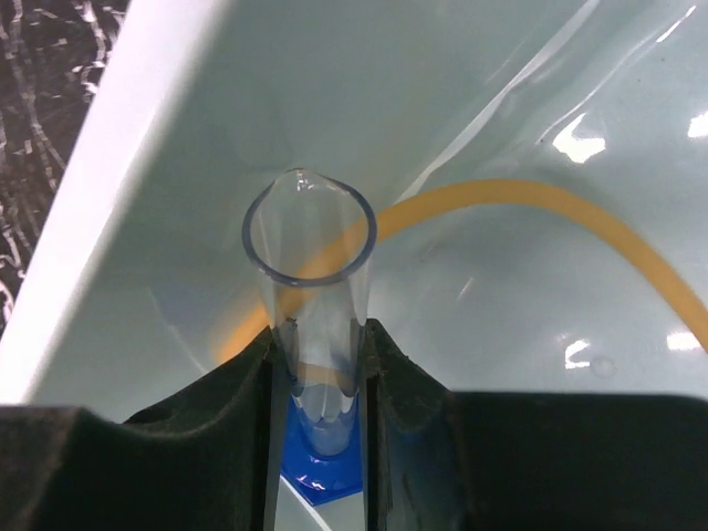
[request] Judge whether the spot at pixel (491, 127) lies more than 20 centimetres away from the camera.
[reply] No
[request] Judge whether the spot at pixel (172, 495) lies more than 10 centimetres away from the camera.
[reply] No
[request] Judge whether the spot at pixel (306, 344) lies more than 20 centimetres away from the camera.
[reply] No
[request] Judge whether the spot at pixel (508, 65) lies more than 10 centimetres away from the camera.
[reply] Yes
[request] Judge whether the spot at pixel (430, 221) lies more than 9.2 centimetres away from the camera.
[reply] Yes
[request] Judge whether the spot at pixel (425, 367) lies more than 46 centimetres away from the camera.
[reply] No
